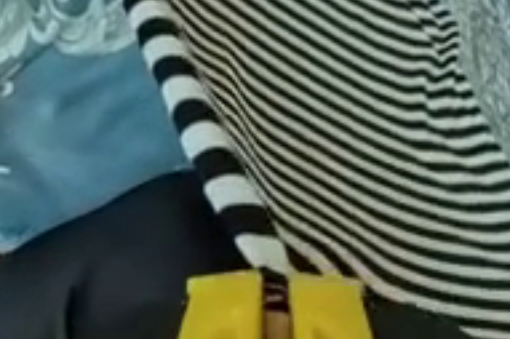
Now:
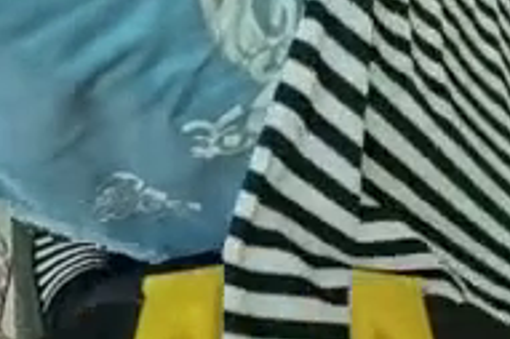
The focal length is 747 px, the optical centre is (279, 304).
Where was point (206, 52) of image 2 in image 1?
out of view
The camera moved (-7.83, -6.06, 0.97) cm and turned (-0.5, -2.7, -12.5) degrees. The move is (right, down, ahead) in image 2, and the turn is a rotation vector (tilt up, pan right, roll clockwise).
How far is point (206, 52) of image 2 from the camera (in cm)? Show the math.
In image 1: out of view, so can't triangulate
Depth by eye: about 25.5 cm
